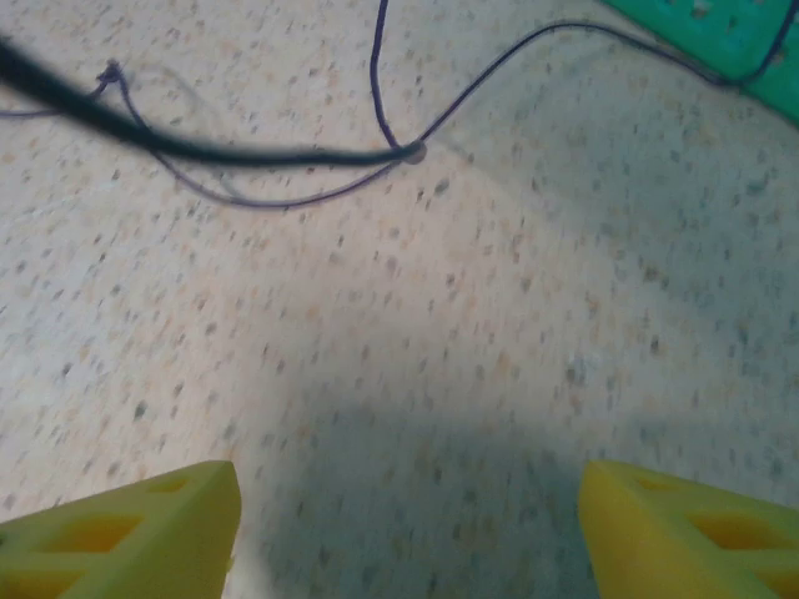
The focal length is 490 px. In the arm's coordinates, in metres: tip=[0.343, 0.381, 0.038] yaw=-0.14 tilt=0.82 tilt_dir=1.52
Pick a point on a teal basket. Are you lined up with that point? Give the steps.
Teal basket: at (725, 34)
Where the gripper would land if lowered vertically: (418, 486)
Error right in the picture ≈ 0.084 m
Error up in the picture ≈ 0.111 m
Picture right, in the arm's axes = (cos(yaw), sin(yaw)) = (cos(-0.14), sin(-0.14)) = (0.990, -0.140)
Picture up, in the arm's axes = (-sin(yaw), cos(yaw)) = (0.140, 0.990)
Move = error right × picture right + error up × picture up = 0.084 × (0.990, -0.140) + 0.111 × (0.140, 0.990) = (0.099, 0.098) m
Goal = tip + move = (0.343, 0.381) + (0.099, 0.098) = (0.442, 0.479) m
Distance to move = √(0.099² + 0.098²) = 0.139 m
Lined up (within 0.02 m)? 0.139 ≥ 0.02, so no
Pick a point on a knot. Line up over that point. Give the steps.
Knot: at (112, 74)
Where the gripper would land if lowered vertically: (418, 486)
Error right in the picture ≈ -0.109 m
Error up in the picture ≈ 0.141 m
Picture right, in the arm's axes = (cos(yaw), sin(yaw)) = (cos(-0.14), sin(-0.14)) = (0.990, -0.140)
Picture up, in the arm's axes = (-sin(yaw), cos(yaw)) = (0.140, 0.990)
Move = error right × picture right + error up × picture up = -0.109 × (0.990, -0.140) + 0.141 × (0.140, 0.990) = (-0.088, 0.155) m
Goal = tip + move = (0.343, 0.381) + (-0.088, 0.155) = (0.255, 0.536) m
Distance to move = √((-0.088)² + 0.155²) = 0.178 m
Lined up before the move (within 0.02 m)? 0.178 ≥ 0.02, so no
